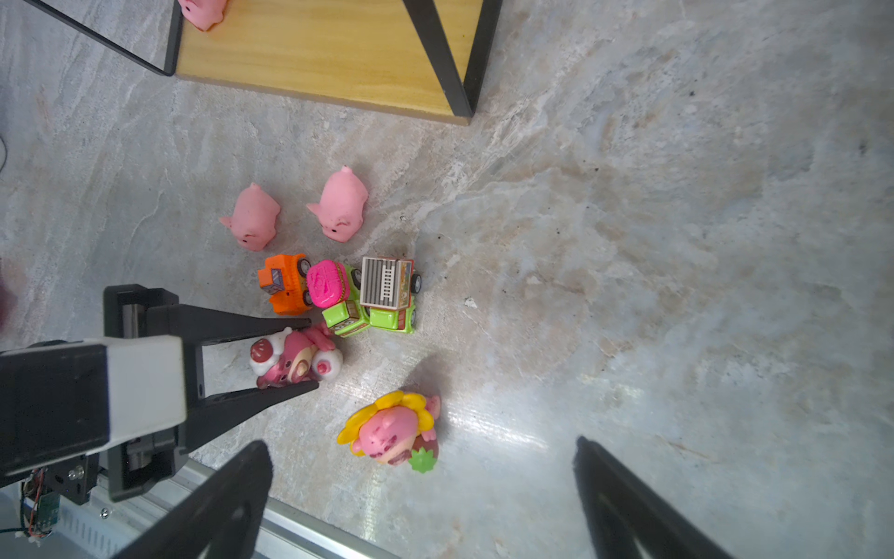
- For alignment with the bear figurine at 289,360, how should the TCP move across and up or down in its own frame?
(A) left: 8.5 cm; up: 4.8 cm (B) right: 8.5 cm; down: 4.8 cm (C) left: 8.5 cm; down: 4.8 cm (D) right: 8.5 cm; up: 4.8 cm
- (C) left: 8.5 cm; down: 4.8 cm
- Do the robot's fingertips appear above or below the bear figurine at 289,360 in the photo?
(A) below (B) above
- (A) below
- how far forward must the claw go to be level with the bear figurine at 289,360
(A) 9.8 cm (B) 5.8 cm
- (A) 9.8 cm
